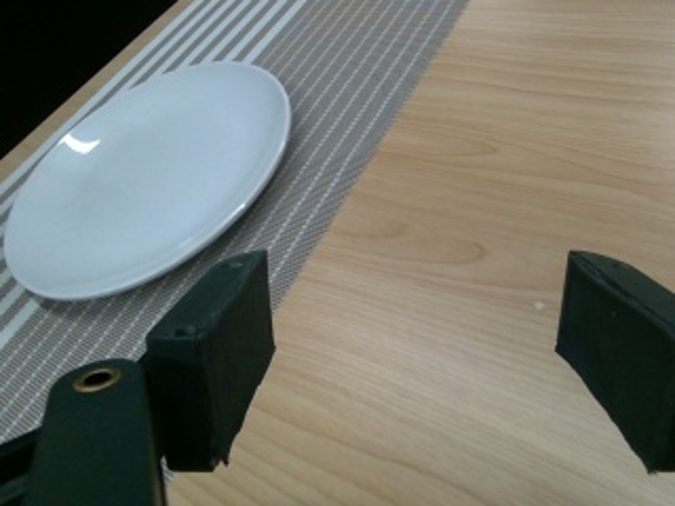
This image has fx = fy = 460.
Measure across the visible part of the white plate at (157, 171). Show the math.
True size ≈ 19.5 cm
Opposite edges: (18, 277), (278, 82)
Apparent size = √((278 - 18)² + (277 - 82)²) = 325 px
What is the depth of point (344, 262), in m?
0.229
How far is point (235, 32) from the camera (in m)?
0.403
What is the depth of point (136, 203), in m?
0.302
